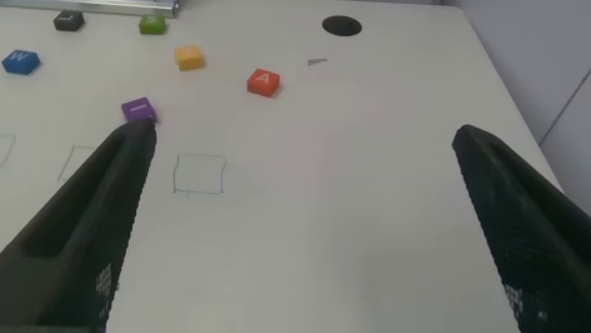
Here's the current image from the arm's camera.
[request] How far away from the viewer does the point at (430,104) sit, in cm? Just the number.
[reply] 49
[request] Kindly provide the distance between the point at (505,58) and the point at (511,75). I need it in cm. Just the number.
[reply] 3
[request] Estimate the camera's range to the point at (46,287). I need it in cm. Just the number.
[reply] 7
